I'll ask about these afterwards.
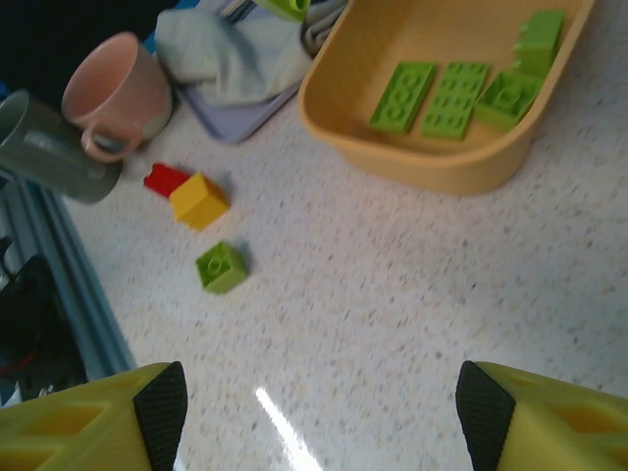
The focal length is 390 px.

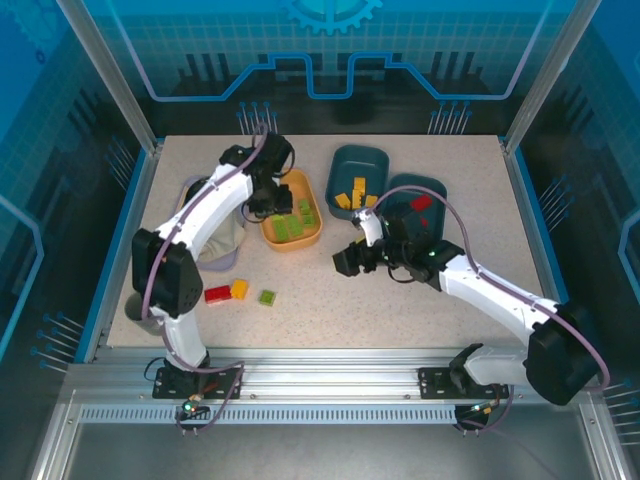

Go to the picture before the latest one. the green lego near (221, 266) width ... 0.039 m.
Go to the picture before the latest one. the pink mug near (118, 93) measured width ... 0.112 m.
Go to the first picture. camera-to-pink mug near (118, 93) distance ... 0.388 m.
